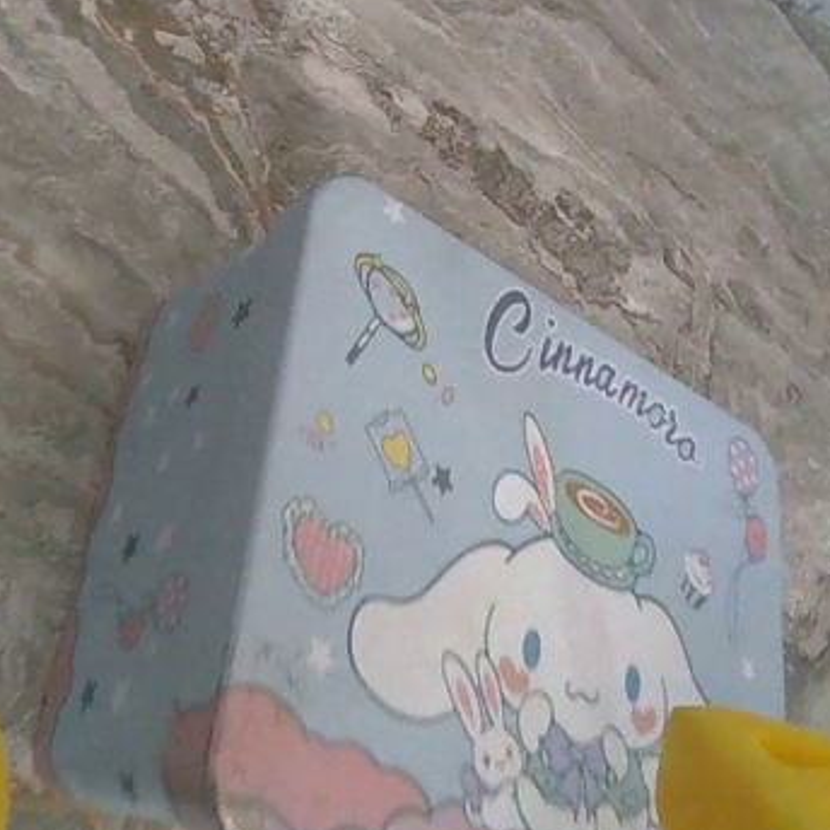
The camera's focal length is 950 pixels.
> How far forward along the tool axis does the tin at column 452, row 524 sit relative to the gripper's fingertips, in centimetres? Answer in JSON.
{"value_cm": 9.0}
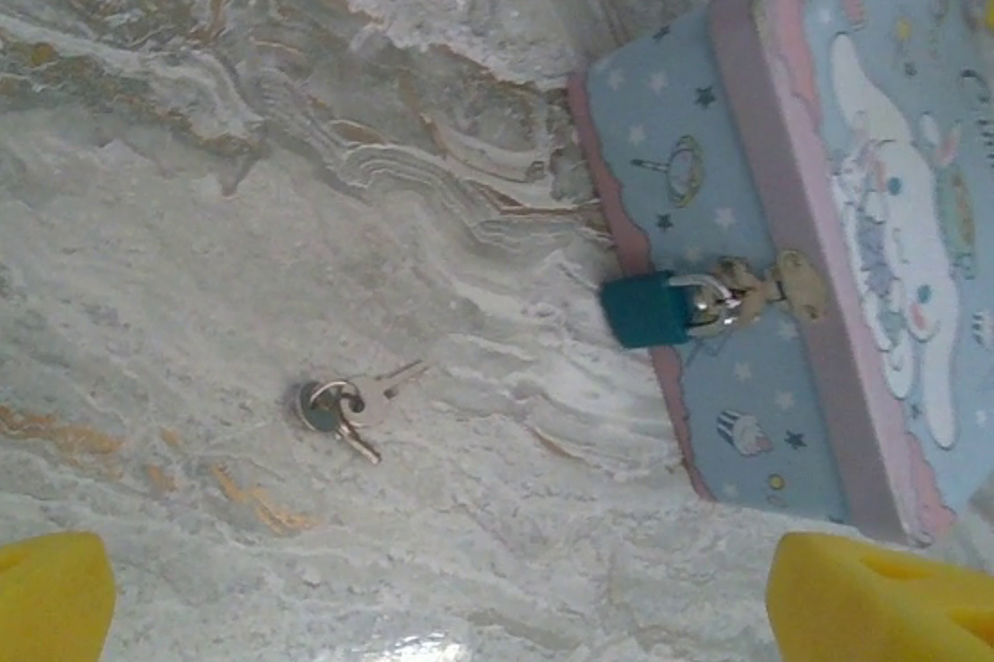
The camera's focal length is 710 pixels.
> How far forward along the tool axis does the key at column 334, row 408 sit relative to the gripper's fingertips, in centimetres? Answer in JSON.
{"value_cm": 9.0}
